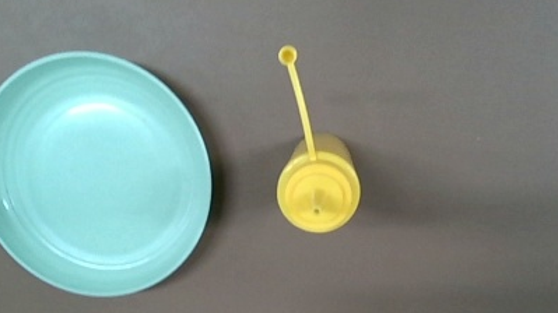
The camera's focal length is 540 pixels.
> How far into the scene is the yellow squeeze bottle seen at column 318, row 187, counting from the camera?
A) 29.7cm
B) 51.0cm
A) 29.7cm
> Grasp planning: width of the mint green plate seen at column 91, row 169?
A) 30.4cm
B) 46.8cm
C) 12.8cm
D) 19.7cm
D) 19.7cm
> What's the depth of the mint green plate seen at column 91, row 169 in this frame?
A) 206.0cm
B) 438.5cm
C) 45.5cm
D) 96.8cm
C) 45.5cm
